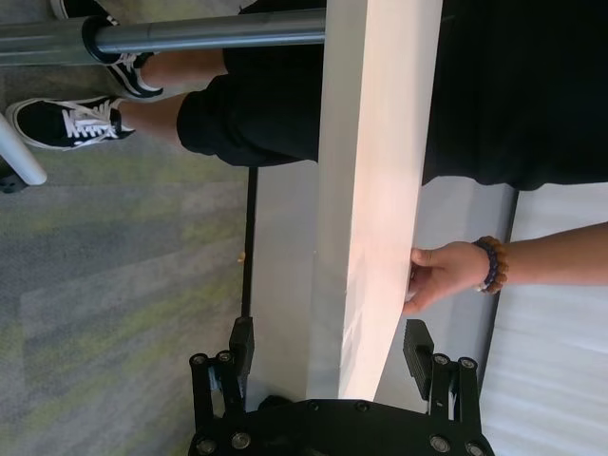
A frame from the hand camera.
Q1. I'd like to know the distance between the surface at (228, 213) and the surface at (192, 272). (Unit: cm) Answer in a sentence.
A1. The surface at (228, 213) and the surface at (192, 272) are 28 cm apart.

Q2. Which is nearer to the camera, would you say: the surface at (523, 22) or the surface at (228, 213)? Answer in a sentence.
A2. For the surface at (523, 22) versus the surface at (228, 213), closer to the camera is the surface at (523, 22).

Q3. distance camera the surface at (600, 347)
(Unit: cm) Answer in a sentence.
A3. Along the camera's viewing axis, the surface at (600, 347) is 115 cm out.

Q4. Find the depth of the surface at (485, 46). (Unit: cm) Answer in a sentence.
A4. From where the picture was taken, the surface at (485, 46) is about 50 cm away.

Q5. The surface at (342, 248) is how far from the camera? (Unit: cm) Answer in a sentence.
A5. The image puts the surface at (342, 248) at a depth of 15 cm.

Q6. How far are the surface at (523, 22) and the surface at (600, 347) from each other? (Unit: cm) Answer in a sentence.
A6. The surface at (600, 347) lies at a distance from the surface at (523, 22) of about 112 cm.

